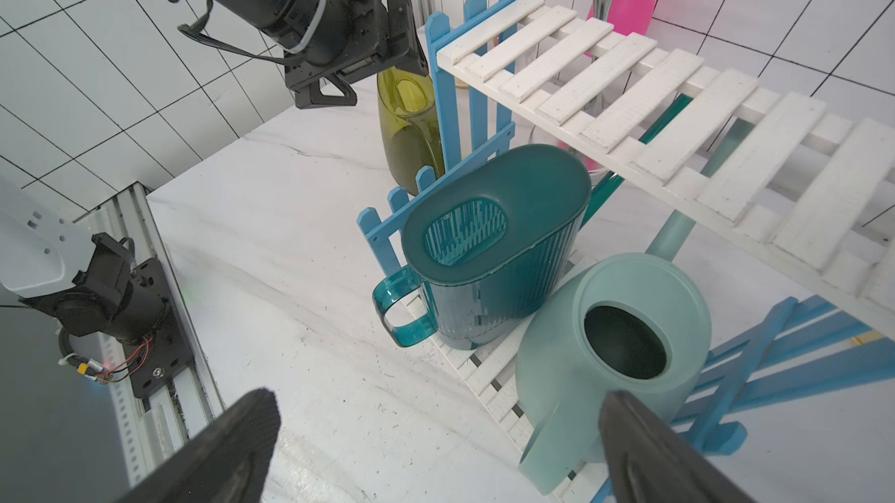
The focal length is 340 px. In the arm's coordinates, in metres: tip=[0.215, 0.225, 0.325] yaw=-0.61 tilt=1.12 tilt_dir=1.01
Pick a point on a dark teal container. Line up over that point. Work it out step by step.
Dark teal container: pixel (491, 291)
Going straight down, the gripper lands at: (474, 471)
Gap right in the picture: about 0.023 m
Gap up in the picture: about 0.101 m
Picture right, in the arm's axes = (cos(yaw), sin(yaw)) = (cos(-0.61), sin(-0.61)) = (0.820, -0.573)
Picture up, in the arm's axes = (-sin(yaw), cos(yaw)) = (0.573, 0.820)
Move = gap right * picture right + gap up * picture up = 0.023 * (0.820, -0.573) + 0.101 * (0.573, 0.820) = (0.077, 0.070) m
New position = tip + move = (0.215, 0.225) + (0.077, 0.070) = (0.292, 0.295) m
Length of the move = sqrt(0.077^2 + 0.070^2) = 0.104 m
Lined up already (within 0.02 m)? 0.104 >= 0.02, so no
